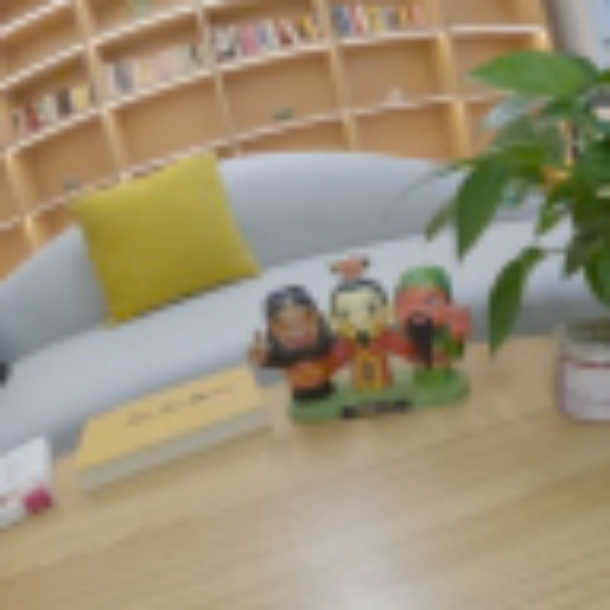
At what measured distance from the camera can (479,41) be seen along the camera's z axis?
2.838 metres

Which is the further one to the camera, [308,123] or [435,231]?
[308,123]

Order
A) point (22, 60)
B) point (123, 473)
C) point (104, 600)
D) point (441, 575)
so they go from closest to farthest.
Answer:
1. point (441, 575)
2. point (104, 600)
3. point (123, 473)
4. point (22, 60)

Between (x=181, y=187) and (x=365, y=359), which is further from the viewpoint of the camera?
(x=181, y=187)

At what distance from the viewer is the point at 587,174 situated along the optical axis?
1.156ft

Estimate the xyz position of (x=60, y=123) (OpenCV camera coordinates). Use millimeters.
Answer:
(-1249, -1022, 2586)

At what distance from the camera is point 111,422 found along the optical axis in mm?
587

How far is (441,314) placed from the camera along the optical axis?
49.1cm

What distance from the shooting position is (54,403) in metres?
0.934

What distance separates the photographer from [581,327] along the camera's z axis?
438 millimetres

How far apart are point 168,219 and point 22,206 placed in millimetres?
1711

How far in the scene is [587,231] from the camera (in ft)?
1.525

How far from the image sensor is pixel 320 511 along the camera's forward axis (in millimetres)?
394

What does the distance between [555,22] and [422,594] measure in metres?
3.265

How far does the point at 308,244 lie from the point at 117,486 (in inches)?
42.60

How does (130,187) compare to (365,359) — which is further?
(130,187)

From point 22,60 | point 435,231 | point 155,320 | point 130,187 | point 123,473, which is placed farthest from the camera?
point 22,60

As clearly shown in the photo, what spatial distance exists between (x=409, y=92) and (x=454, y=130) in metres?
0.320

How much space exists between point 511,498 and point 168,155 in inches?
109.64

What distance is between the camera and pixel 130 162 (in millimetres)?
2791

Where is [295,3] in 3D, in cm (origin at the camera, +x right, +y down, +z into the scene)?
(-8.1, -167.2, 267.0)

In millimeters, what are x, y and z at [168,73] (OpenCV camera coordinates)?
(-714, -1271, 2697)

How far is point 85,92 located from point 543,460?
296.3cm
